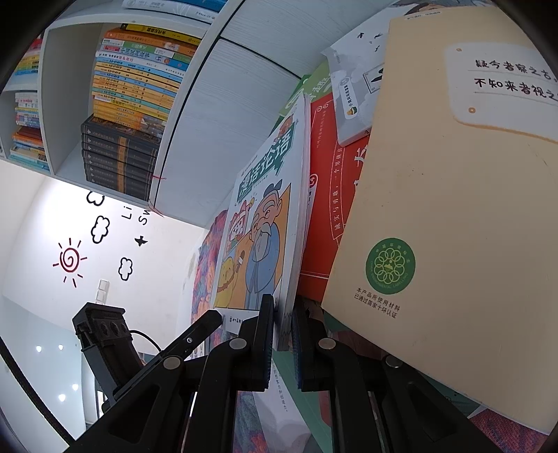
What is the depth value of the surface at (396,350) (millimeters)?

61

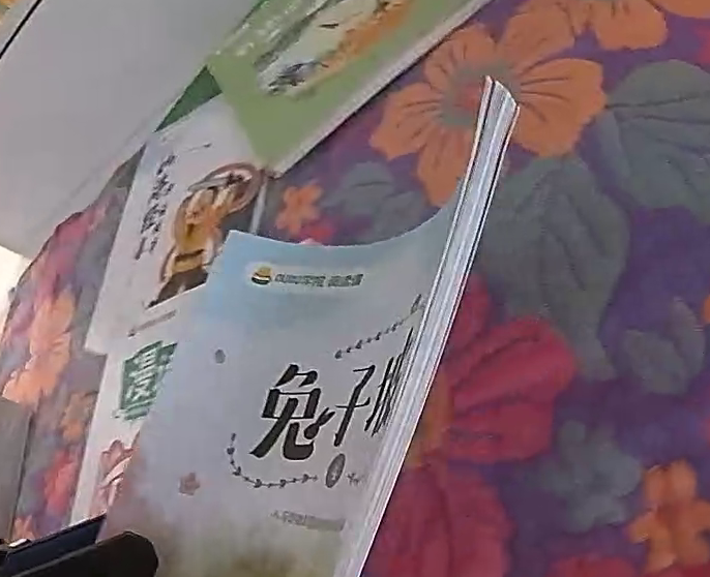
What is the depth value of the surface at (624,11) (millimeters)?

239

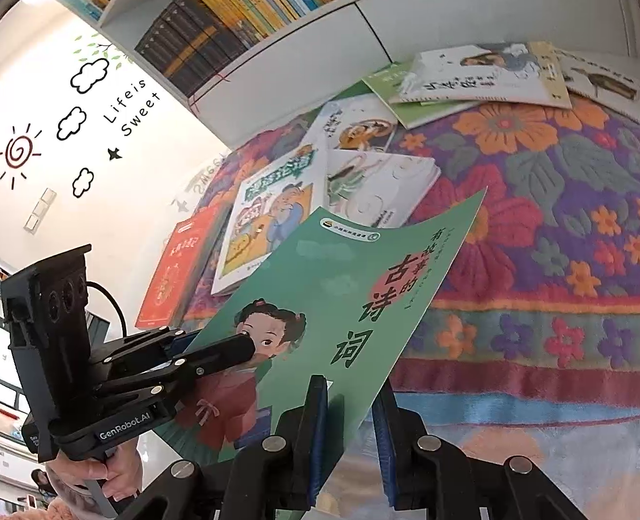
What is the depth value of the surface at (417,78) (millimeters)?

360

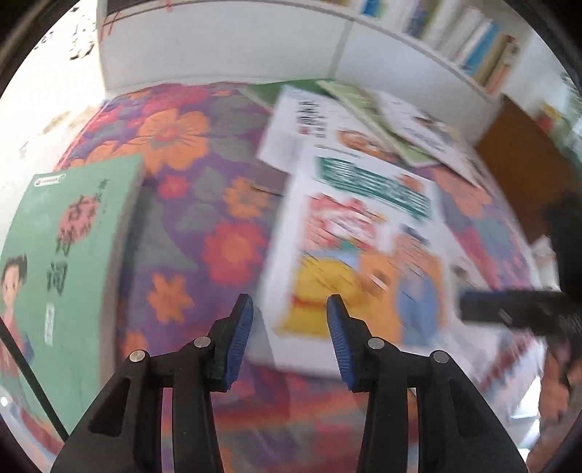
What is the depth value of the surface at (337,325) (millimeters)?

98

